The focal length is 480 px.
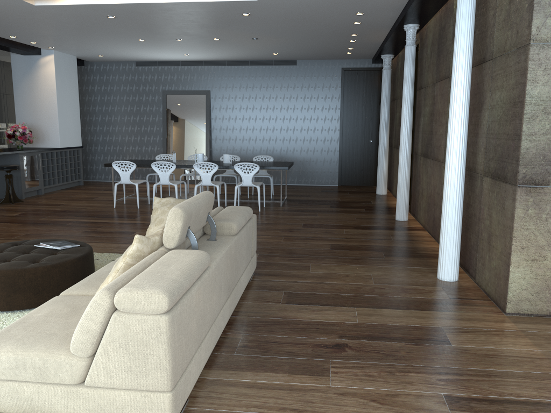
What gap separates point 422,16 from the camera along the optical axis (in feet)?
21.1

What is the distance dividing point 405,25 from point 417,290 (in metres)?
4.37

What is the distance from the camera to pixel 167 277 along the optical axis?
229cm

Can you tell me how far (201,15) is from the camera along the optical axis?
687 cm

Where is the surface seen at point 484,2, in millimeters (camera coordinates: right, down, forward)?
(1911, -1862, 4362)

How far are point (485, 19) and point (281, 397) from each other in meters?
3.75

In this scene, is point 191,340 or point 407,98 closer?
point 191,340

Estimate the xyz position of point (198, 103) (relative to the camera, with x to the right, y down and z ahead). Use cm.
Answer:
(-188, -253, 1173)

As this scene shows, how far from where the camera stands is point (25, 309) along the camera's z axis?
11.9ft

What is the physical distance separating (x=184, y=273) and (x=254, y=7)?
4997 millimetres

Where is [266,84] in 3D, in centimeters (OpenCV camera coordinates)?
(-21, -294, 1151)

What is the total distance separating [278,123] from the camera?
11630mm

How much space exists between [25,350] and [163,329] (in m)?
0.70

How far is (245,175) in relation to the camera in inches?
316

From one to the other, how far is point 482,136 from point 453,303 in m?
1.54

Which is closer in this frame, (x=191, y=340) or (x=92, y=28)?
(x=191, y=340)

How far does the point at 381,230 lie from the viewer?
261 inches

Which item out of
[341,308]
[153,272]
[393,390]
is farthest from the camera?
[341,308]

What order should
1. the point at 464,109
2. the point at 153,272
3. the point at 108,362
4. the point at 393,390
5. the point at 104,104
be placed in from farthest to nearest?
the point at 104,104 → the point at 464,109 → the point at 393,390 → the point at 153,272 → the point at 108,362

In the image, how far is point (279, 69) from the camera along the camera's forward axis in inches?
450

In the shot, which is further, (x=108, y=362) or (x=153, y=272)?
(x=153, y=272)

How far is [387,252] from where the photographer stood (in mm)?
5491

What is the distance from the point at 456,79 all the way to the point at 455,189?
38.3 inches
